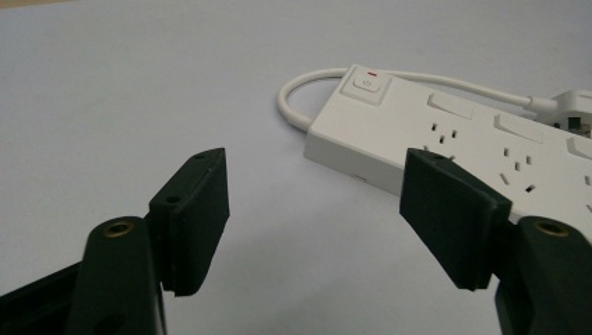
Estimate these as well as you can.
The spot at pixel (x=70, y=242) or the spot at pixel (x=57, y=115), farther from camera?
The spot at pixel (x=57, y=115)

the depth at the spot at pixel (x=254, y=277)? Round it. Spell it out.
Fifteen centimetres

Report the depth value at the spot at pixel (x=224, y=279). Round it. Spell it out.
Fifteen centimetres

I'd like the distance from the camera to the spot at pixel (x=233, y=198). Round it. Spell it out.
Eighteen centimetres

Please determine how far apart the spot at pixel (x=233, y=198) and the spot at pixel (x=254, y=277) are. Round it. Spell it out.
Five centimetres

What's the z-distance of the spot at pixel (x=98, y=105) from the camera? Round it. Spell it out.
Twenty-two centimetres

What's the 3D distance the spot at pixel (x=98, y=105) to the spot at pixel (x=81, y=94)? Round it. Spell it out.
Two centimetres

What's the camera depth reading for the spot at pixel (x=81, y=94)? Round it. Spell it out.
Twenty-three centimetres

